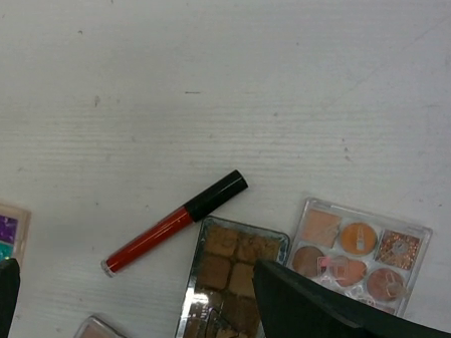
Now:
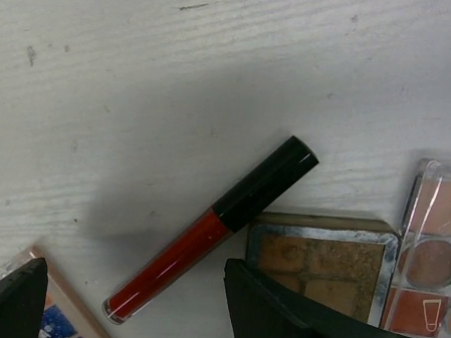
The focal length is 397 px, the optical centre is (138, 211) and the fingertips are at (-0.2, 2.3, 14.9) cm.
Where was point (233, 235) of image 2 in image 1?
[194, 224]
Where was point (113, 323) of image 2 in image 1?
[107, 275]
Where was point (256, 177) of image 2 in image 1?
[211, 189]
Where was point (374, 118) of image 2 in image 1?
[282, 170]
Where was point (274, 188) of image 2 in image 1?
[221, 198]
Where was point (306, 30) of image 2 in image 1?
[250, 115]
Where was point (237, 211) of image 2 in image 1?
[199, 209]
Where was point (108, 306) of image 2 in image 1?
[106, 263]
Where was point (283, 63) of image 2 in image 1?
[236, 131]
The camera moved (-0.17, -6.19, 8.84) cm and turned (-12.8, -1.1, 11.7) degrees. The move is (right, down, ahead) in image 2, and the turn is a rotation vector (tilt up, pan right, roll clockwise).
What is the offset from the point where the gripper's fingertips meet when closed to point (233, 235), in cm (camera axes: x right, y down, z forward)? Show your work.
Same point in image 1: (194, 224)
Lens distortion: small
Corrected for the turn = (194, 224) rotated by (12.8, 1.1, -11.7) degrees = (195, 122)
Shift in y = 122 - 235 = -113 px
Pixels from centre = 122 - 211 = -89 px
Depth = (focal length · move down - pixels from centre · move ahead) / shift = (397 · (-6.19) - (-89) · 8.84) / (-113) = (-2457.43 - (-786.76)) / (-113) = -1670.67 / (-113) = 14.8 cm
Right of the camera = (x - centre x) · depth / focal length = (233 - 138) · 14.8 / 397 = 3.5 cm
Down from the camera = (y - centre y) · depth / focal length = (235 - 211) · 14.8 / 397 = 0.9 cm
Offset = (right, down, depth) - fingertips = (3.5, 0.9, 14.8) - (-0.2, 2.3, 14.9) = (3.7, -1.4, -0.1) cm
Between the fingers? maybe
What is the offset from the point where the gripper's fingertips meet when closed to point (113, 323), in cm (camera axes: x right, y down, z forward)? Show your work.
Same point in image 1: (107, 275)
Lens distortion: small
Corrected for the turn = (107, 275) rotated by (12.8, 1.1, -11.7) degrees = (119, 190)
Shift in y = 190 - 323 = -133 px
Pixels from centre = 190 - 211 = -21 px
Depth = (focal length · move down - pixels from centre · move ahead) / shift = (397 · (-6.19) - (-21) · 8.84) / (-133) = (-2457.43 - (-185.64)) / (-133) = -2271.79 / (-133) = 17.1 cm
Right of the camera = (x - centre x) · depth / focal length = (113 - 138) · 17.1 / 397 = -1.1 cm
Down from the camera = (y - centre y) · depth / focal length = (323 - 211) · 17.1 / 397 = 4.8 cm
Offset = (right, down, depth) - fingertips = (-1.1, 4.8, 17.1) - (-0.2, 2.3, 14.9) = (-0.9, 2.5, 2.2) cm
Between the fingers? no
